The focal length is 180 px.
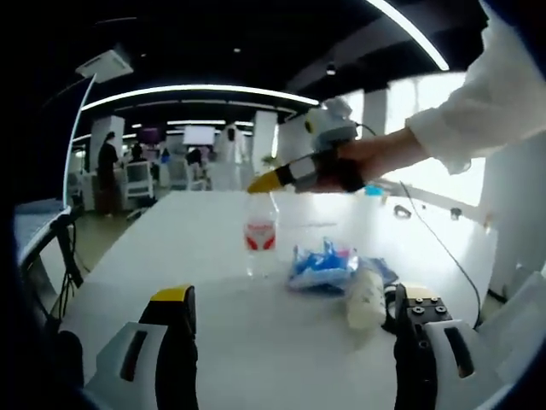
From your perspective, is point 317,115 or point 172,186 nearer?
point 317,115

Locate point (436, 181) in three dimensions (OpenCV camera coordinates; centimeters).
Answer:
(201.0, -38.8, 187.2)

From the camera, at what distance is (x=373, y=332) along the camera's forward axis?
20.1cm

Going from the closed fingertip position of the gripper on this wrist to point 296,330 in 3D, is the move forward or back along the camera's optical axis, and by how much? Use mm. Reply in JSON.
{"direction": "forward", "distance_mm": 85}

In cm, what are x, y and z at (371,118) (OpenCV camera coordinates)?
(150.2, -168.7, 280.1)

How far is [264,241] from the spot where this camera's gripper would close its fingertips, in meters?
0.14

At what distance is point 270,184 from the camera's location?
0.793 feet

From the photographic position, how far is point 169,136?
4.30 meters

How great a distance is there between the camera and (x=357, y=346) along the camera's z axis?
7.07 inches

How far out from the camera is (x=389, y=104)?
239.8 centimetres

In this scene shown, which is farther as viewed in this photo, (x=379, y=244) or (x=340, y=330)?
(x=379, y=244)

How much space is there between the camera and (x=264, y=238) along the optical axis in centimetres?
26.2

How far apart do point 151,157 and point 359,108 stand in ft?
13.80

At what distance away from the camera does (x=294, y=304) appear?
26.3 centimetres

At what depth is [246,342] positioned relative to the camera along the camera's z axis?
179 millimetres

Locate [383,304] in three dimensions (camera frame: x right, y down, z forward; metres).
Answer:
(0.127, 0.129, 0.199)

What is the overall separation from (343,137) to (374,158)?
5.5 centimetres

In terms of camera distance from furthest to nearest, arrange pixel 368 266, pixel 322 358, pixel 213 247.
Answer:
pixel 213 247 > pixel 368 266 > pixel 322 358

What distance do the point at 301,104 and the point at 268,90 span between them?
4.719 feet

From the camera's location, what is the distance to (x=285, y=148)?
19.173ft

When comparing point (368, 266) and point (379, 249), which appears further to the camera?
point (379, 249)

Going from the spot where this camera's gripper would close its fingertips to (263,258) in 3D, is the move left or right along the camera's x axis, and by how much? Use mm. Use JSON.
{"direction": "left", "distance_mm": 39}

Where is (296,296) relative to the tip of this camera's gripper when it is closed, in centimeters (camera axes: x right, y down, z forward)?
(1.3, 9.6, 15.7)

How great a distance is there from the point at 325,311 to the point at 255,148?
569.6 centimetres

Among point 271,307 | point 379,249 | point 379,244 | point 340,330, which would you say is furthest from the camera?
point 379,244

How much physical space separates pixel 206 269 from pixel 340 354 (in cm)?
28.1

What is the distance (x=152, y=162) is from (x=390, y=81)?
465.7cm
